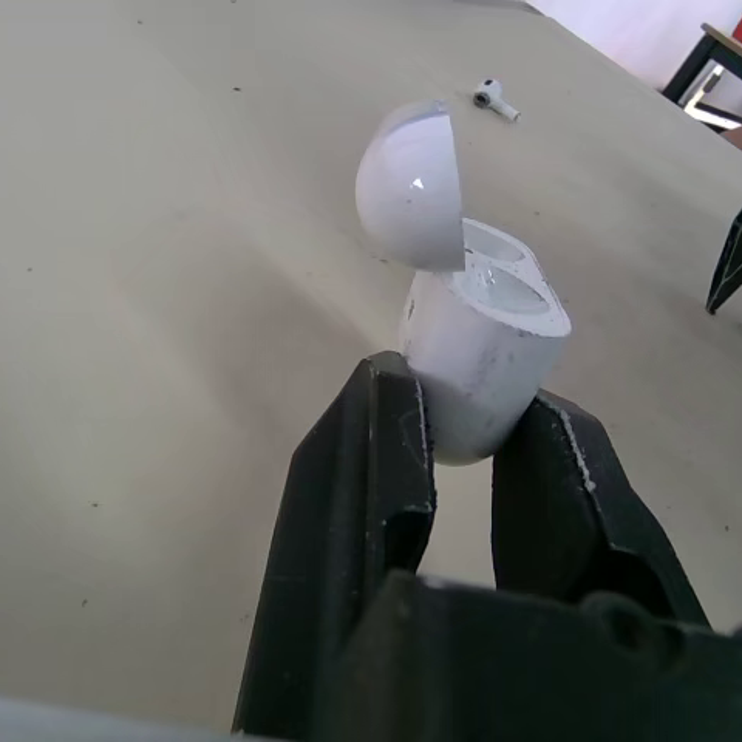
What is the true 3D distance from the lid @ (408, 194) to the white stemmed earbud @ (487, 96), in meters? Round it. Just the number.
0.30

